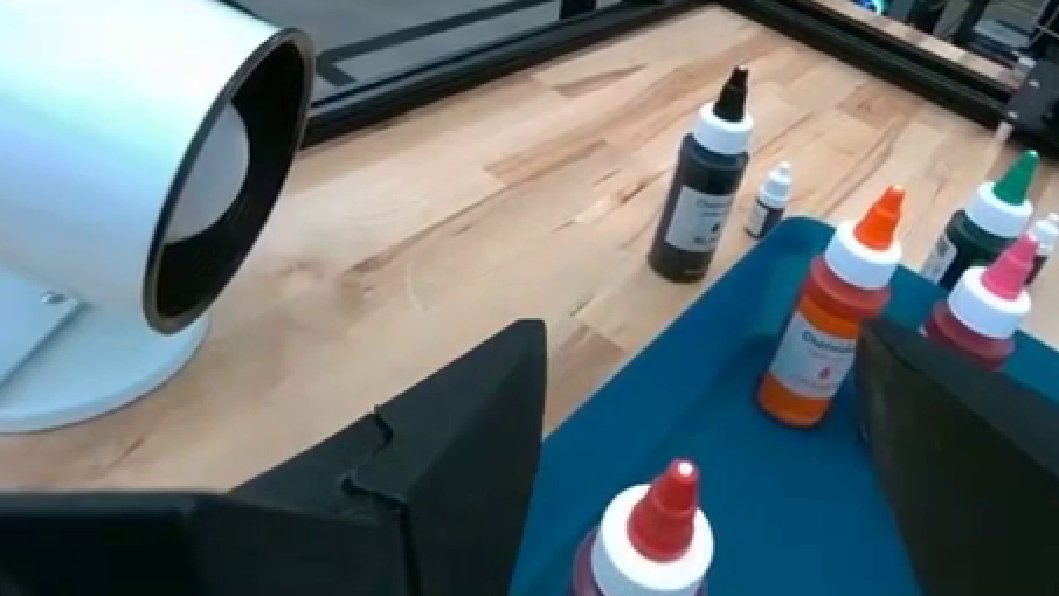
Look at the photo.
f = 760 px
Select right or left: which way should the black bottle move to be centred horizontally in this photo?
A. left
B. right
A
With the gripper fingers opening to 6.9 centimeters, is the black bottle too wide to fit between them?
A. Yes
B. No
B
